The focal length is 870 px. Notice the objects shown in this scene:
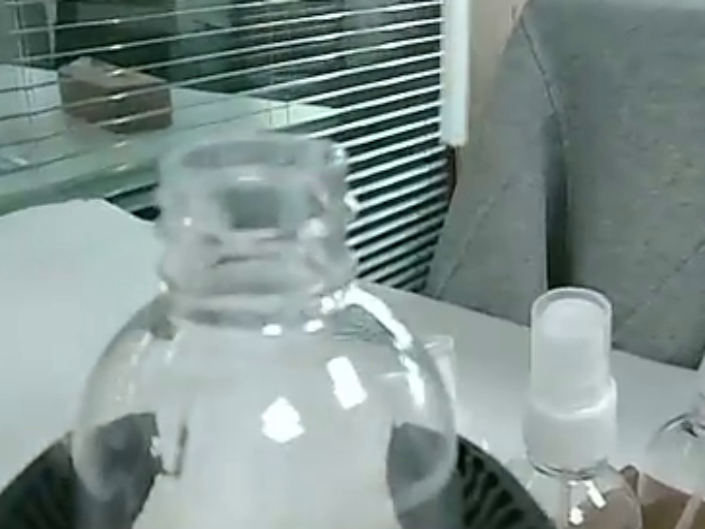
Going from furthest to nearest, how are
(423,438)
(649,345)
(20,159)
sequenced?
(20,159) → (649,345) → (423,438)

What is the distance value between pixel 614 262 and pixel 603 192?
0.133ft

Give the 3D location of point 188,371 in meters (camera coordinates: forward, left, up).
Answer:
(0.099, 0.019, -0.012)

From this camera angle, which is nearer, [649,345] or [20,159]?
[649,345]

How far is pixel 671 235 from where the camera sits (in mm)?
486

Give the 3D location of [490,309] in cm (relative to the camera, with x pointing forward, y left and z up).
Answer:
(58.4, -9.1, -3.0)

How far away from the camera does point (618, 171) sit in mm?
498

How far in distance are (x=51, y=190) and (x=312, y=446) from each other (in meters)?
0.85

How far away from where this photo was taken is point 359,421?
10.1 cm

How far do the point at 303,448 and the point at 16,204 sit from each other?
2.730ft

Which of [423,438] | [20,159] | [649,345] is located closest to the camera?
[423,438]

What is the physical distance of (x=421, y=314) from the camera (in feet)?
2.02

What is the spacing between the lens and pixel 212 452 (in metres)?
0.10

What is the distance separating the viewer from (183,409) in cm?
9.8

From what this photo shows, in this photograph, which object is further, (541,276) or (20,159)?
(20,159)

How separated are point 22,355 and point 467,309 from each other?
0.983ft

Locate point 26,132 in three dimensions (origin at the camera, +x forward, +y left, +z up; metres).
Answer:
(0.855, 0.321, 0.130)

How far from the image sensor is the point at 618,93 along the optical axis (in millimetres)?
488

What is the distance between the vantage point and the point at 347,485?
0.10 metres

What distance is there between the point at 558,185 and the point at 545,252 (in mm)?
44

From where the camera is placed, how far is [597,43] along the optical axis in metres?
0.50

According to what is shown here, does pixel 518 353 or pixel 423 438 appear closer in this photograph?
pixel 423 438

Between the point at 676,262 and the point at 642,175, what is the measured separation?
5.0cm
